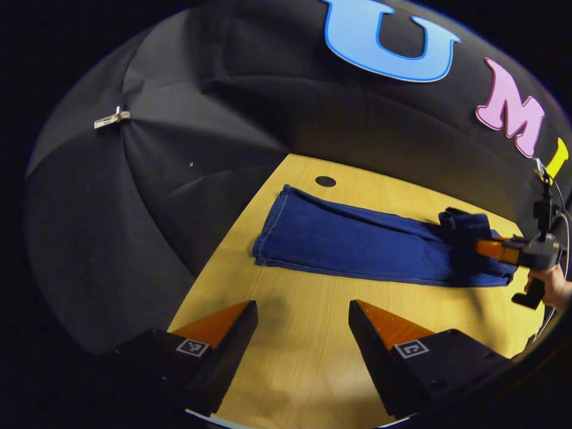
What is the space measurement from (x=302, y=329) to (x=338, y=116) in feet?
1.624

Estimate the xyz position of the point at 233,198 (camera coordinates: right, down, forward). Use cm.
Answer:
(-16.3, -5.7, 57.7)

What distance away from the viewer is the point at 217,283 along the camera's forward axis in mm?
246

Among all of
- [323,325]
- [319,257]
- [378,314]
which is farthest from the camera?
[319,257]

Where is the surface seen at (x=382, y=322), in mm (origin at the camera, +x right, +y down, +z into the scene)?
(60, 81, 96)

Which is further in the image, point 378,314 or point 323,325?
point 323,325

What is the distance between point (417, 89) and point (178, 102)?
1.900 ft

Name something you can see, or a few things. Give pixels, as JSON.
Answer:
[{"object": "small metal clip", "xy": [111, 118]}]

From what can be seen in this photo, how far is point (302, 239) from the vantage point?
32.1 cm

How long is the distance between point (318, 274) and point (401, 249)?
6.77 inches

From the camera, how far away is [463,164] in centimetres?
36.0

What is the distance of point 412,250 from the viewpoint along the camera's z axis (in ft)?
1.006

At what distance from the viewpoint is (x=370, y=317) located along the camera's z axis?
0.104 metres

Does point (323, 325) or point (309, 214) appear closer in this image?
point (323, 325)

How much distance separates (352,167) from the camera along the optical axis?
1.790ft

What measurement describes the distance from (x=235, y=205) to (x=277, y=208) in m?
0.253

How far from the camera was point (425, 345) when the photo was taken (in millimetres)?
52

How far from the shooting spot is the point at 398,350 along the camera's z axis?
56mm
